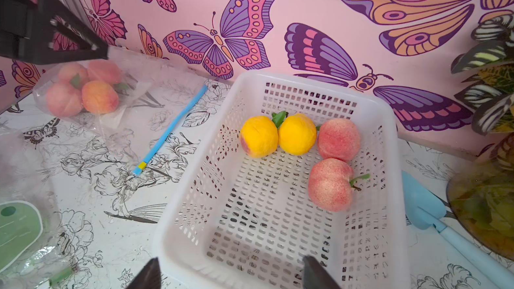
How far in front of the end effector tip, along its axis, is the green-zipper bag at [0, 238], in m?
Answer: approximately 0.178 meters
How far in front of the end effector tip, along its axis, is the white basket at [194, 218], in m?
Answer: approximately 0.174 meters
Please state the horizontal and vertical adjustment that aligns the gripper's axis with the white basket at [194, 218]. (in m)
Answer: left 0.054 meters and down 0.138 meters
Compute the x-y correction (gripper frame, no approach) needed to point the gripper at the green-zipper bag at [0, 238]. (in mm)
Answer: left 356 millimeters and down 183 millimeters
